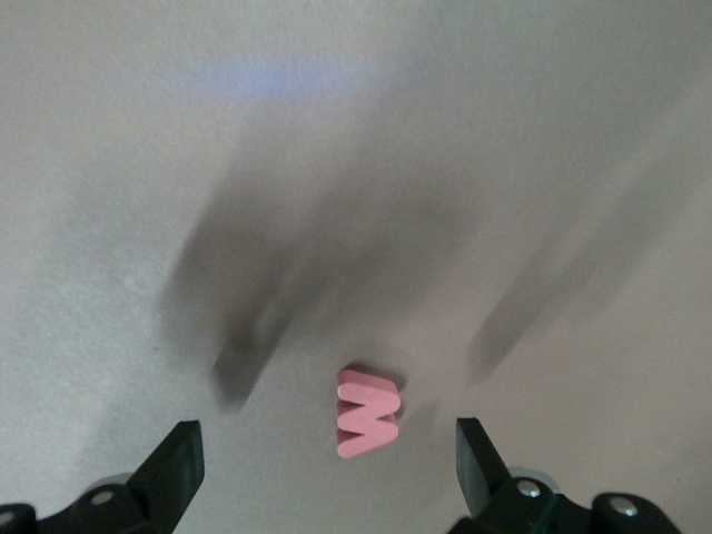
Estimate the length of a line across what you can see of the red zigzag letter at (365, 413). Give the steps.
Physical size: about 2.1 cm
Endpoints: (337, 413), (394, 413)
Apparent size = 394 - 337 = 57 px
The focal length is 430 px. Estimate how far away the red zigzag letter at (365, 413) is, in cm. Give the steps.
Depth = focal length * physical size / apparent size = 430 * 2.1 / 57 = 15.8 cm
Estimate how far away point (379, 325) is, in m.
0.157
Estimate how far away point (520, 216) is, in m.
0.148
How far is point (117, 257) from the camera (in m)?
0.136
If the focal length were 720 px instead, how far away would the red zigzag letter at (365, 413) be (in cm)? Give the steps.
Depth = focal length * physical size / apparent size = 720 * 2.1 / 57 = 26.5 cm
